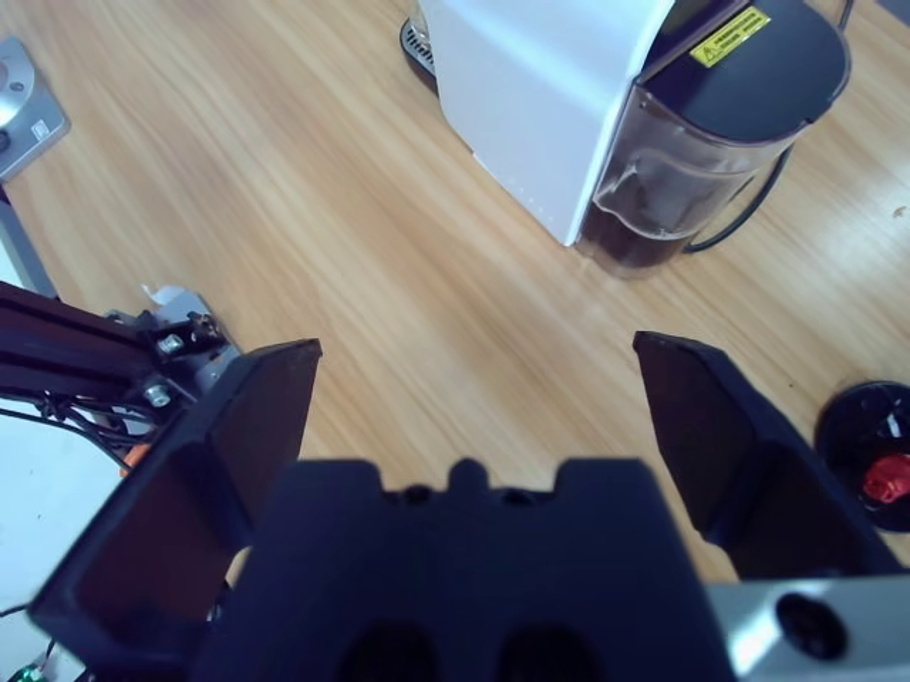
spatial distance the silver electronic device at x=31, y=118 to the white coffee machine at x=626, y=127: 60 centimeters
